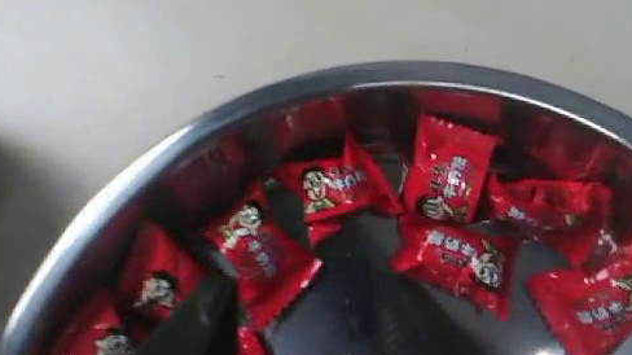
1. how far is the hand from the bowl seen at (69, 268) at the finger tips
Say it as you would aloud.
nine centimetres
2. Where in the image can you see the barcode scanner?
not in frame
